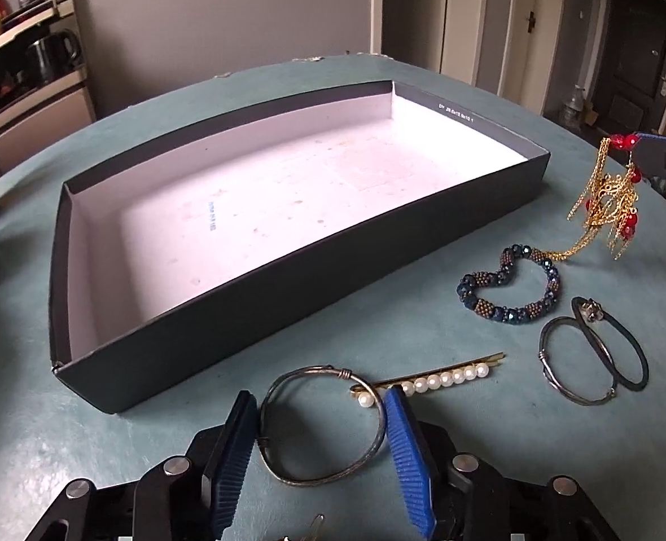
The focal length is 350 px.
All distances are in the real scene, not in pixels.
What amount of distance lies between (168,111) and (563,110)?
3809mm

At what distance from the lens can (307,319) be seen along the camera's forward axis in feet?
0.50

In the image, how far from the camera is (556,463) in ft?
0.33

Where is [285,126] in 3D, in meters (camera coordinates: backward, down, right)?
(-0.268, -0.119, -0.038)

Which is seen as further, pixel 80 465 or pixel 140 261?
pixel 140 261

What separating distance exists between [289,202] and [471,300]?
0.12m

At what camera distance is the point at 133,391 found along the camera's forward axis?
114 millimetres

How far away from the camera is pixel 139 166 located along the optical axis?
0.705 ft

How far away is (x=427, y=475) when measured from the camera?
0.228ft

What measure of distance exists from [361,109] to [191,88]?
33.1cm

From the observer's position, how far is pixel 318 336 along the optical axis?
0.15 metres

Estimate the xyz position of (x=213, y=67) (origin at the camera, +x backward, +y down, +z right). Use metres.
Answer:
(-1.195, -0.853, -0.476)

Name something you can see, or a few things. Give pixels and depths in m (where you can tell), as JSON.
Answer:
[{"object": "pearl hair pin", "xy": [436, 378], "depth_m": 0.127}, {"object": "dark wire bangle", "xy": [322, 431]}, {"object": "blue beaded bracelet", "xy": [509, 285]}]

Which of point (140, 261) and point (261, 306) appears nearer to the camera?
point (261, 306)

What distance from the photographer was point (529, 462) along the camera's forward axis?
10.3 cm

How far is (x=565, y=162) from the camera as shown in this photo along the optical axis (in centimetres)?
28.8

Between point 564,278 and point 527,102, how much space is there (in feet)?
11.74

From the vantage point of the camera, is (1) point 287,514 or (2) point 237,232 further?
(2) point 237,232
